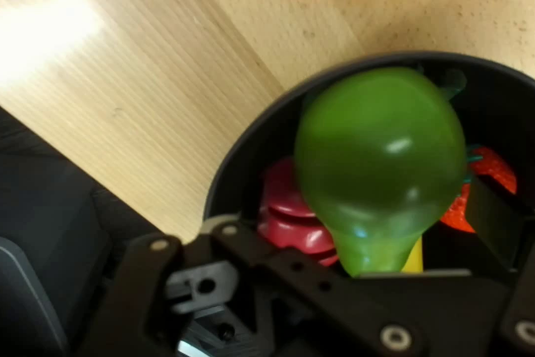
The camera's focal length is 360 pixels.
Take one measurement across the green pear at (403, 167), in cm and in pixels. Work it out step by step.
Physical span ≈ 6.3 cm
Opposite edges: (299, 182), (468, 159)
Span in the image = √((468 - 299)² + (182 - 159)²) = 171 px
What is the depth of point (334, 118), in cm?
12.0
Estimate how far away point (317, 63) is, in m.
0.181
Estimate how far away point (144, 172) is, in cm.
21.4
